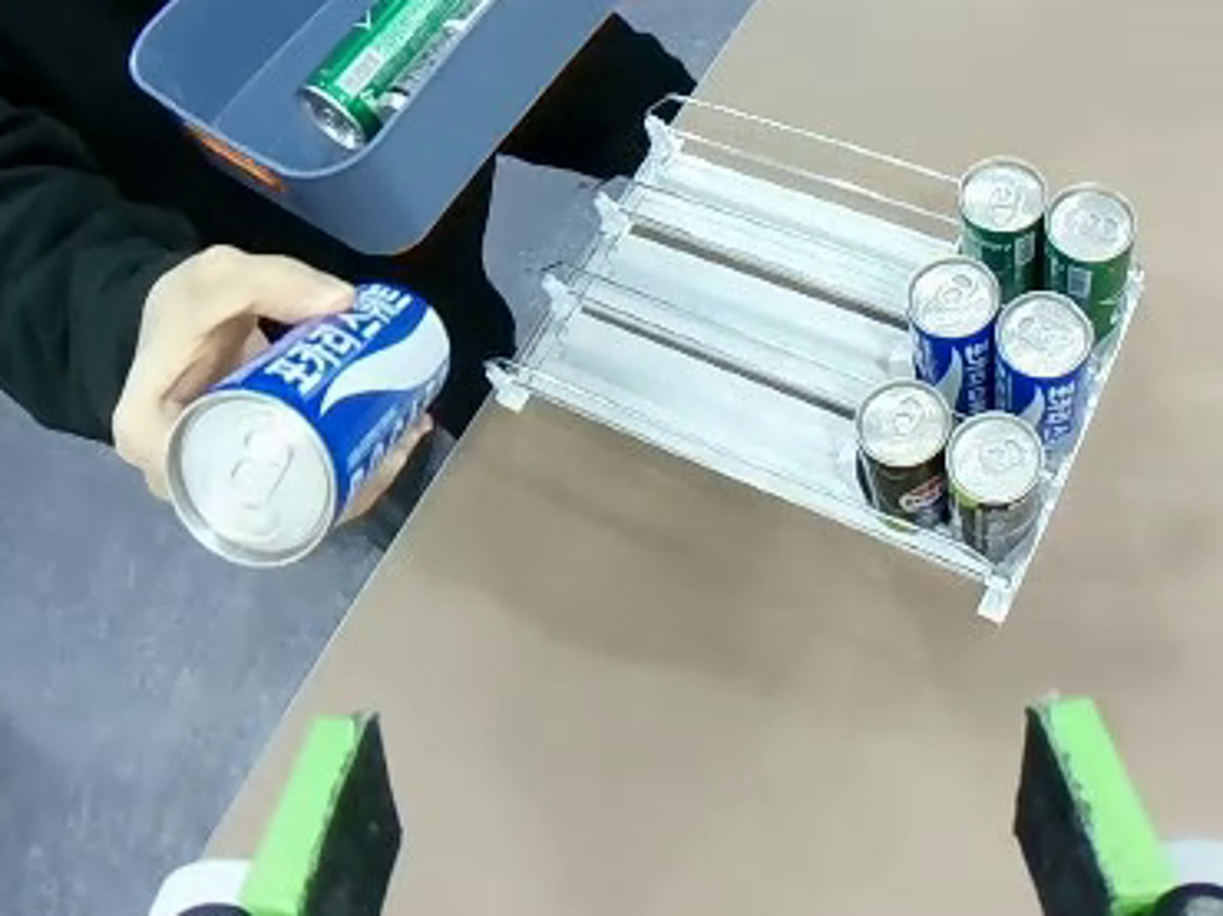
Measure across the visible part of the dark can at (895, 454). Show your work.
Actual size ≈ 4.4 cm
Edges: (861, 454), (943, 454)
Size in pixels = 943 - 861 = 82 px
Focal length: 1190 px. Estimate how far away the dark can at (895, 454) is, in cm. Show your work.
Distance from the camera = focal length × actual size / size in pixels = 1190 × 4.4 / 82 = 63.9 cm
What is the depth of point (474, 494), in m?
0.809
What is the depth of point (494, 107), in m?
0.637
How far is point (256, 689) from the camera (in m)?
1.750
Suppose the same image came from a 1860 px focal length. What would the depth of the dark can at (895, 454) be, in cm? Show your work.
Distance from the camera = focal length × actual size / size in pixels = 1860 × 4.4 / 82 = 99.8 cm
